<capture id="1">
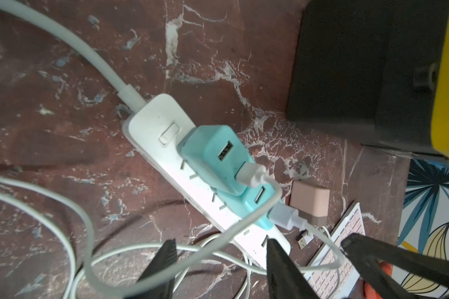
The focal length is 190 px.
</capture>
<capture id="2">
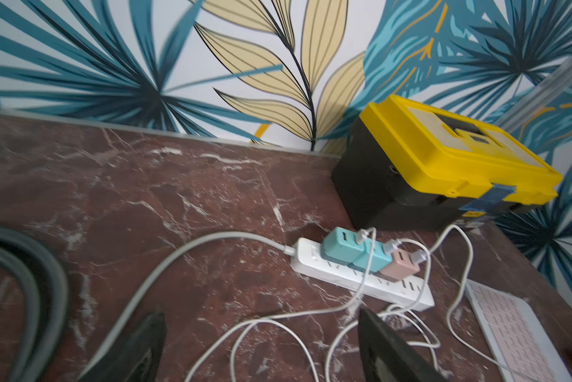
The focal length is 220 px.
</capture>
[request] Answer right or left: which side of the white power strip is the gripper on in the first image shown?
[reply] right
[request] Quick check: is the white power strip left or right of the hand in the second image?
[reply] right
